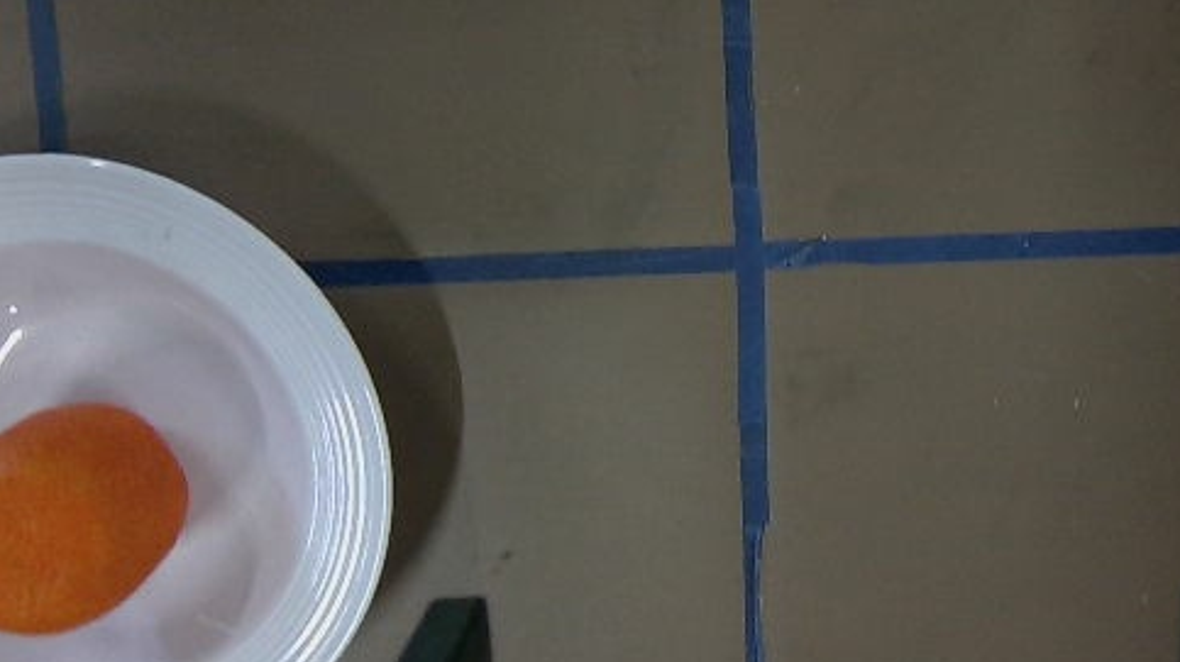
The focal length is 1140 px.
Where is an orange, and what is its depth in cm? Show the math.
Location: (74, 494)
Edge pixels: (73, 404), (73, 629)
Size in the image = 629 - 404 = 225 px
Actual size ~ 7.3 cm
Distance from the camera = focal length * actual size / size in the image = 1140 * 7.3 / 225 = 37.0 cm
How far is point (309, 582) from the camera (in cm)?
40.3
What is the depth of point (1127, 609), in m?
0.43
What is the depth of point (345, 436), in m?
0.39
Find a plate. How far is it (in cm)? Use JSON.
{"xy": [113, 287], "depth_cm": 39.5}
